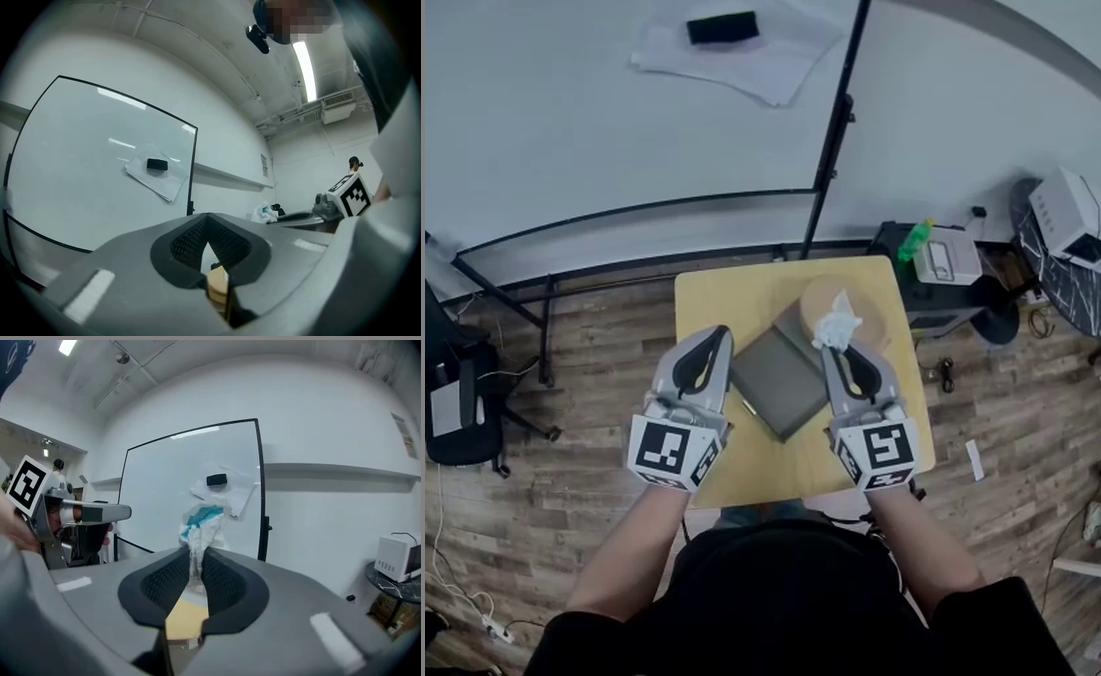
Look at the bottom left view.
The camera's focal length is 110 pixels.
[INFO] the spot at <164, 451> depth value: 76.6 cm.
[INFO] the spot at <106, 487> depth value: 155.9 cm.
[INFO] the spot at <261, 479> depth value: 56.5 cm.
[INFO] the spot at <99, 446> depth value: 163.3 cm.
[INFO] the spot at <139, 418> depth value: 118.3 cm.
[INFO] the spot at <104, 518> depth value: 12.9 cm.
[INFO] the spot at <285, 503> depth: 79.5 cm.
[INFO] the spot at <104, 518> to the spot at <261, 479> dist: 62.9 cm.
